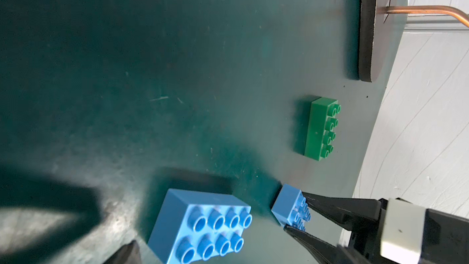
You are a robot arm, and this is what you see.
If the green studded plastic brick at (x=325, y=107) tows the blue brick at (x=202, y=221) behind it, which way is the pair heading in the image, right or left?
right

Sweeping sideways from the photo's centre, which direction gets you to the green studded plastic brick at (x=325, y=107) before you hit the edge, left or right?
right

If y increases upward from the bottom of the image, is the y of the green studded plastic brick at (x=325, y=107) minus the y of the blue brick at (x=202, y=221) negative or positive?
positive

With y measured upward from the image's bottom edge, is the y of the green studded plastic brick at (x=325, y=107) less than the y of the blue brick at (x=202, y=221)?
no

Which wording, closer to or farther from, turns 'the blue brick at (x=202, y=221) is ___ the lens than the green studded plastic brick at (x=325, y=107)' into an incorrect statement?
farther from

